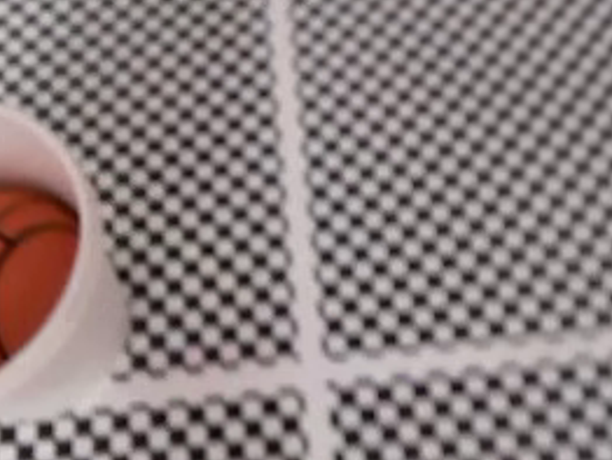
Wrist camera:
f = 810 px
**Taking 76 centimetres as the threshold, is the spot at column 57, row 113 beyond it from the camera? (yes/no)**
No.

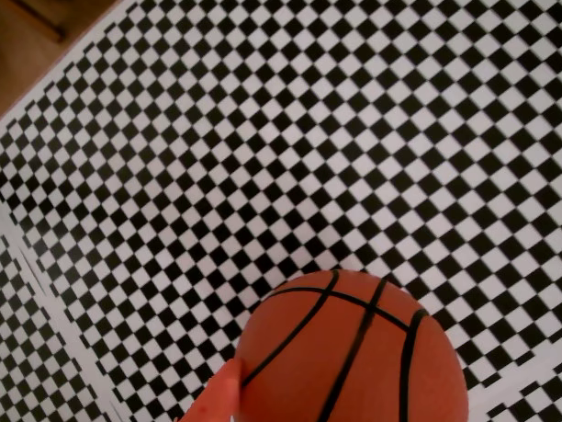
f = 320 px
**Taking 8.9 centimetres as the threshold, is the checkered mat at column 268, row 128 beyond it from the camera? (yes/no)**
Yes.

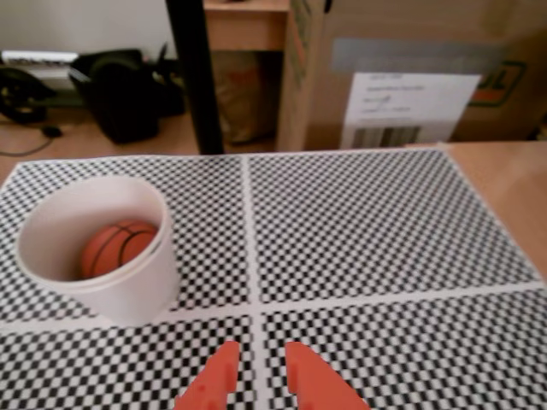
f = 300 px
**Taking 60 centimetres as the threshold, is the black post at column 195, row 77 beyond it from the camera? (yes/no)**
No.

